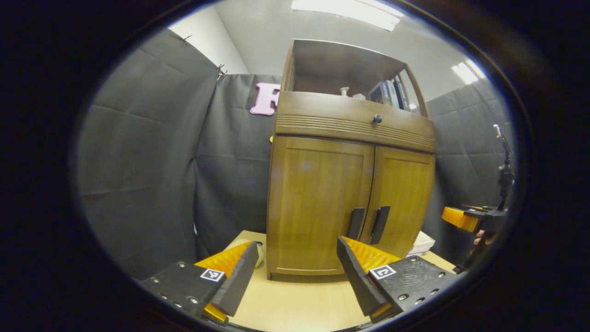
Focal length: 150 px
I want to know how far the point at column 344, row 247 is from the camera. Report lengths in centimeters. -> 11.9
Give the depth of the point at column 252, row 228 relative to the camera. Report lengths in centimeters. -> 100.4
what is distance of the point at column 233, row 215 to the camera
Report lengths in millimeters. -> 986
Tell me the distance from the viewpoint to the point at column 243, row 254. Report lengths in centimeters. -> 11.1
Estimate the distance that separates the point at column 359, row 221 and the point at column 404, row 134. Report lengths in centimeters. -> 40.6
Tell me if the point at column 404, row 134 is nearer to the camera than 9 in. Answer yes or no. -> no
